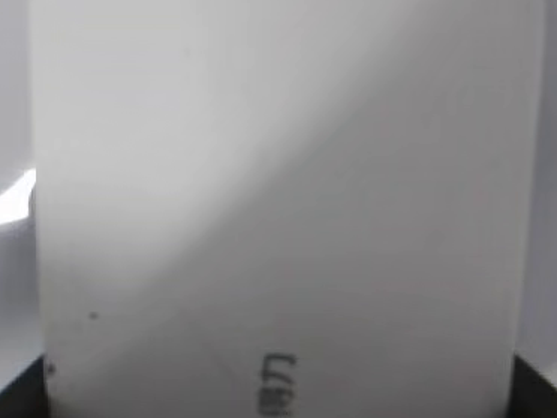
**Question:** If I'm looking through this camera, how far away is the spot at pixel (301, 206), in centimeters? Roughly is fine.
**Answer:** ~9cm

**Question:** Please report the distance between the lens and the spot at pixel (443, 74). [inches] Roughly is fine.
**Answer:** ~3in

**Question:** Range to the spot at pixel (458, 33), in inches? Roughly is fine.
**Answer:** ~3in

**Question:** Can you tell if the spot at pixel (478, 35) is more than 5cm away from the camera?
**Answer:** yes

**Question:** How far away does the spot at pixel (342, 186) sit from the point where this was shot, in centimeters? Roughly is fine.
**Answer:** ~9cm

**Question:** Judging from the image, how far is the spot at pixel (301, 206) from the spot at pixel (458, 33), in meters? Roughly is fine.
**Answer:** ~0.03m

